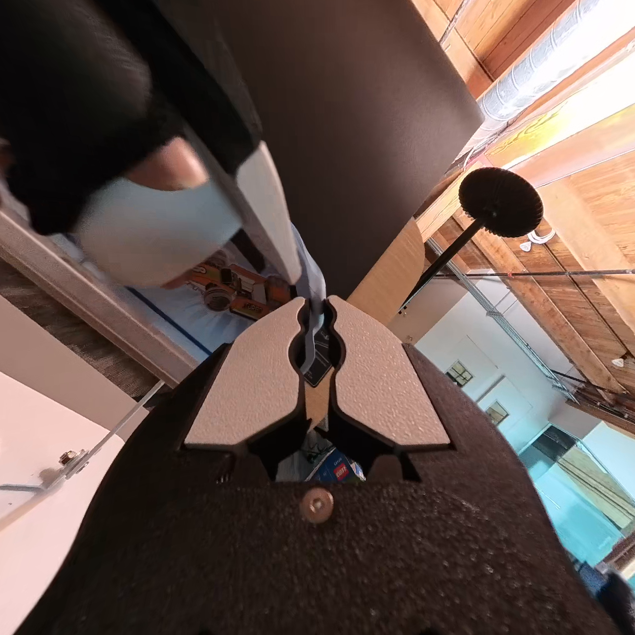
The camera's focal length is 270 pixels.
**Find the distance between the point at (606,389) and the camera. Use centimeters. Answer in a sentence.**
In this image, the depth of the point at (606,389) is roughly 419.3 centimeters.

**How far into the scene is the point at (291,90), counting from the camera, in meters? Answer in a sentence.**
The point at (291,90) has a depth from the camera of 0.211 meters.

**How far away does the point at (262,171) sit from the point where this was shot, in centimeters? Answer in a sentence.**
The camera is separated from the point at (262,171) by 7.9 centimeters.

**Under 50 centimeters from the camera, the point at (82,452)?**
yes

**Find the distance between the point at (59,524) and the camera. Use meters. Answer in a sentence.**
The camera sees the point at (59,524) at a depth of 0.191 meters.

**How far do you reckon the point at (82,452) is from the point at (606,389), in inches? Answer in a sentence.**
The Euclidean distance from the point at (82,452) to the point at (606,389) measures 246.8 inches.

